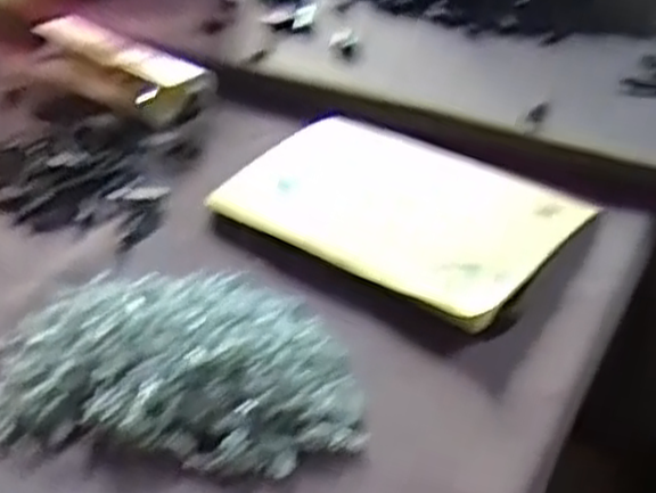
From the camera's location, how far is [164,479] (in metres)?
0.428

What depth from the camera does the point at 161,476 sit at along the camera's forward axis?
429 millimetres

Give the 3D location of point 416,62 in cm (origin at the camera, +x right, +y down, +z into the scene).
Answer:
(7.3, -15.0, 75.3)

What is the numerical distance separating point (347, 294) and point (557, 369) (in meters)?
0.126

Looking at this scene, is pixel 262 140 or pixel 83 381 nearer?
pixel 83 381

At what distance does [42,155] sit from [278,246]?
0.195m

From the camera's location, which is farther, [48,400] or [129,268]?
[129,268]

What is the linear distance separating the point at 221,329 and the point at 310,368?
5.2cm

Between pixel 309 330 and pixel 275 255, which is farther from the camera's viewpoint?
pixel 275 255

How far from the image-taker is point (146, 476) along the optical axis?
43.0 cm

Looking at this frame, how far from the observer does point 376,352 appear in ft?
1.579

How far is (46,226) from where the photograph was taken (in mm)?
605

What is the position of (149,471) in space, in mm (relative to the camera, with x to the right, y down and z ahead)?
(-85, 109, 432)

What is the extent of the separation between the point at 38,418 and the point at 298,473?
5.43 inches

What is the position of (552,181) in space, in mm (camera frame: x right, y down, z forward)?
(152, -43, 603)

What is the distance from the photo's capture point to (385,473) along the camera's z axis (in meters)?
0.430

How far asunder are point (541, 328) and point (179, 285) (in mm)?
208

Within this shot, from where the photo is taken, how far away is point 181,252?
569mm

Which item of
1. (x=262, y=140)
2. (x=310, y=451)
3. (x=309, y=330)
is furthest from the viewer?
(x=262, y=140)

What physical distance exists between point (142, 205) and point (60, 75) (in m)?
0.171

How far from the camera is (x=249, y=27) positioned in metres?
0.784

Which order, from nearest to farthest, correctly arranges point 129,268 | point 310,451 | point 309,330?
1. point 310,451
2. point 309,330
3. point 129,268

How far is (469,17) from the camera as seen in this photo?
761mm
